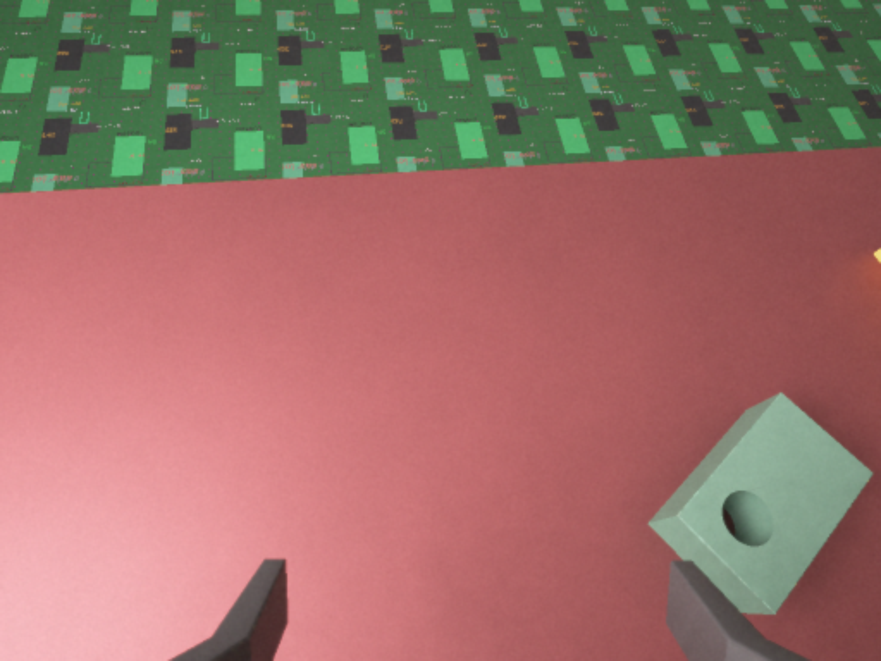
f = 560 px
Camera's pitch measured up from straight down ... 26 degrees
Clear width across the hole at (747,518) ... 1.9 cm
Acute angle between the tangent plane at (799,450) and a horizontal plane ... 0 degrees
